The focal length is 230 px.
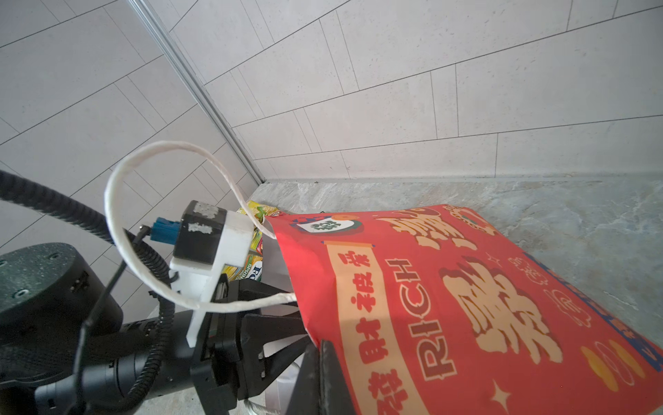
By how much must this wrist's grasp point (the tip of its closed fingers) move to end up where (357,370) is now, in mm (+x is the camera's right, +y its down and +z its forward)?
(15, 9, 3)

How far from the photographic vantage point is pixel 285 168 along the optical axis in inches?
31.51

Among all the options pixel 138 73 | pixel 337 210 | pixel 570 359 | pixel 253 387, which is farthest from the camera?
pixel 138 73

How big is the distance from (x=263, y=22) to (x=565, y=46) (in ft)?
1.639

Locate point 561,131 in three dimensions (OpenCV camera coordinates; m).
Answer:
(0.375, -0.128, 0.362)

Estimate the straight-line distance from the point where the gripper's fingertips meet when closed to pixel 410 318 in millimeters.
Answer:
52

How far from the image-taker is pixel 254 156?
0.847 metres

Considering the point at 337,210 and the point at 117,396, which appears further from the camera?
the point at 337,210

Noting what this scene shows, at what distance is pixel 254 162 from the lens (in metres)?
0.873

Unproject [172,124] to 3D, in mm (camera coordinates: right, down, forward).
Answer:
(-444, -268, 696)

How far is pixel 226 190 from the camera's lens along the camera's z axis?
845 mm

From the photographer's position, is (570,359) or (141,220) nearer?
(570,359)

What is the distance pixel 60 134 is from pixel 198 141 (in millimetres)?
302

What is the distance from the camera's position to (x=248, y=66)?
1.903 ft

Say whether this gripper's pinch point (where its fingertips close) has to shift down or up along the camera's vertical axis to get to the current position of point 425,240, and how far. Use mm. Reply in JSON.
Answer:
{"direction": "up", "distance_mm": 36}

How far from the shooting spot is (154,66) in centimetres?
64.8

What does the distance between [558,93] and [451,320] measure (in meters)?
0.410

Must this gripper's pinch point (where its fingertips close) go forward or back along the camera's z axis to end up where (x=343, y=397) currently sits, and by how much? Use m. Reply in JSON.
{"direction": "back", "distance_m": 0.028}

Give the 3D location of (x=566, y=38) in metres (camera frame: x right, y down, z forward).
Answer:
(0.314, -0.217, 0.298)

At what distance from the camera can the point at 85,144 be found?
0.565 m

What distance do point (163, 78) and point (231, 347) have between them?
0.777m

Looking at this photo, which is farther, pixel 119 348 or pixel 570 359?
pixel 119 348

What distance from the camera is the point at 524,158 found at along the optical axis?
412 millimetres

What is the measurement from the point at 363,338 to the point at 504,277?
0.121 metres

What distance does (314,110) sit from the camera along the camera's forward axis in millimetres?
570

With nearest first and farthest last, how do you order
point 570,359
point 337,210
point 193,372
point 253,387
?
point 570,359, point 193,372, point 253,387, point 337,210

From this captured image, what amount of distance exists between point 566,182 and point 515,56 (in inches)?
7.96
